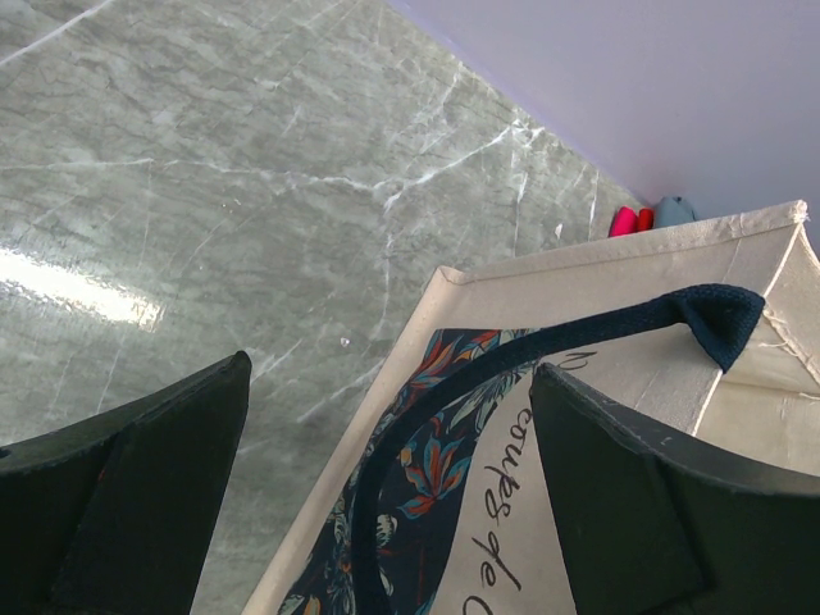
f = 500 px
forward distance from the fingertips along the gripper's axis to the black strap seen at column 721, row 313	0.03 m
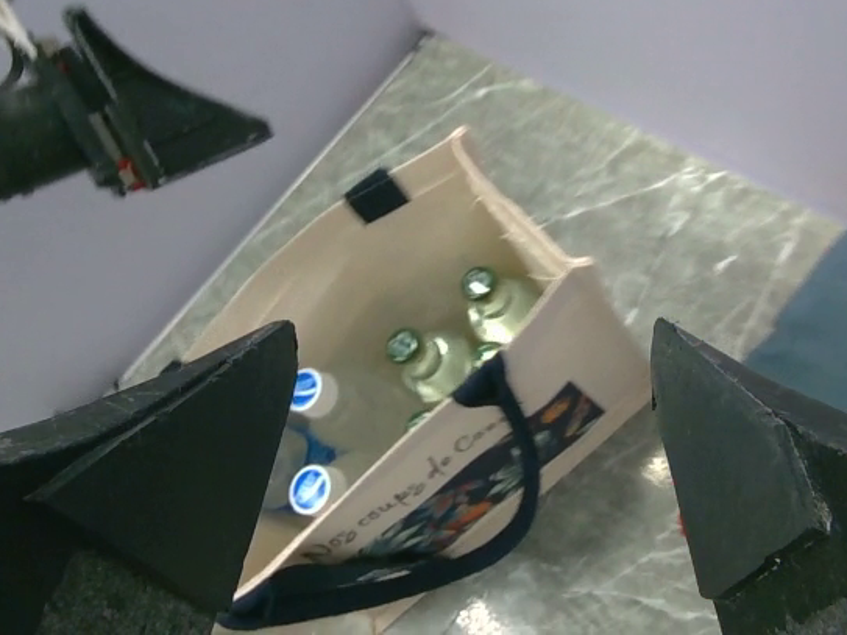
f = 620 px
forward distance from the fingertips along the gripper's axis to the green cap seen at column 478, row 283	0.19 m
